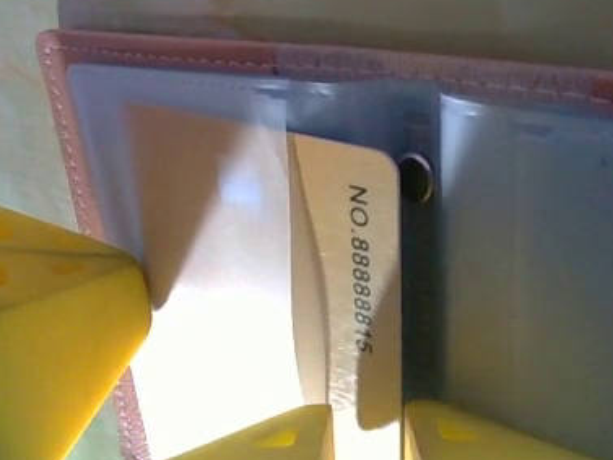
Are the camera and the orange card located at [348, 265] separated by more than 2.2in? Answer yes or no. yes
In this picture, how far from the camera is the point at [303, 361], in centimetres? 10.5cm
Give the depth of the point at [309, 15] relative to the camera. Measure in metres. 0.084m
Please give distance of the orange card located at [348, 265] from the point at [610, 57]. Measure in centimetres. 4.4cm
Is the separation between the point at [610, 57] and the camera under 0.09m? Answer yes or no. yes
